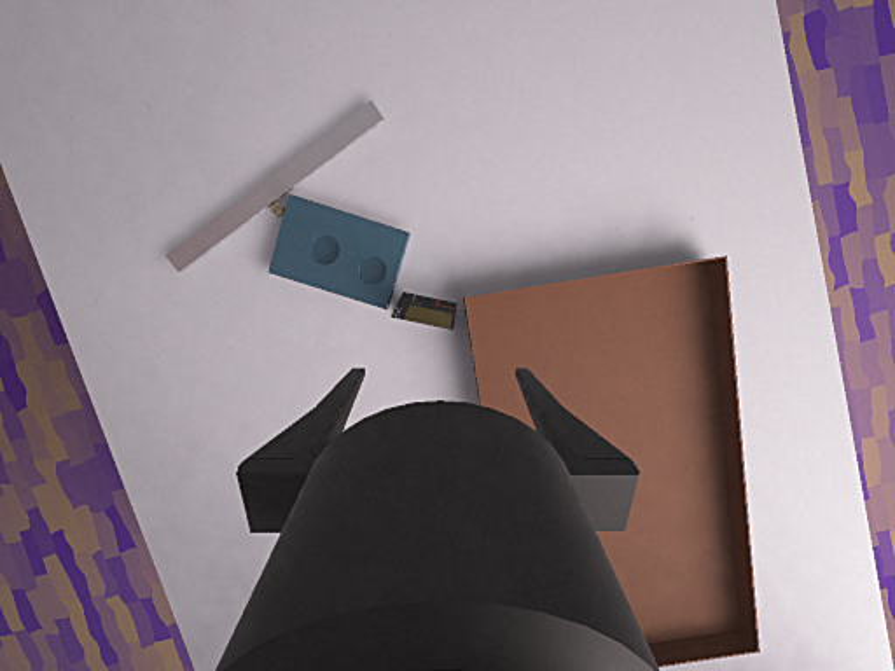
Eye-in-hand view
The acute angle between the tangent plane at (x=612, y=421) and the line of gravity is 90 degrees.
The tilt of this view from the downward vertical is 6 degrees.
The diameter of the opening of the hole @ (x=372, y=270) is 24 mm.
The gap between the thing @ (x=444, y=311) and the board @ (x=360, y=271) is 8 mm.
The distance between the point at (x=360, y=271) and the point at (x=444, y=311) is 83 mm.
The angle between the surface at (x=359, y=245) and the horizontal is 0 degrees.
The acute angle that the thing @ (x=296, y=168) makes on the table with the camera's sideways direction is 35 degrees.
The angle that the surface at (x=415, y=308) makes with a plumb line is 23 degrees.
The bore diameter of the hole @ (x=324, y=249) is 26 mm.
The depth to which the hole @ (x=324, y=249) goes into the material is 4 mm.
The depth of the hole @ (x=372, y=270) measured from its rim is 4 mm.
